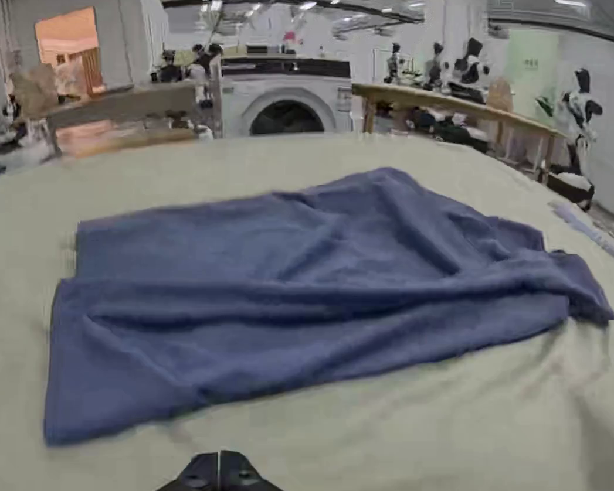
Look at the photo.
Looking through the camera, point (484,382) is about 24.1cm away.
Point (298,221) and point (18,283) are 34.6cm apart.
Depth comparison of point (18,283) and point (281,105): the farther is point (281,105).
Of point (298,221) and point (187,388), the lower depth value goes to point (187,388).
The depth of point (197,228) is 38.9cm.
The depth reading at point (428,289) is 30.4cm.
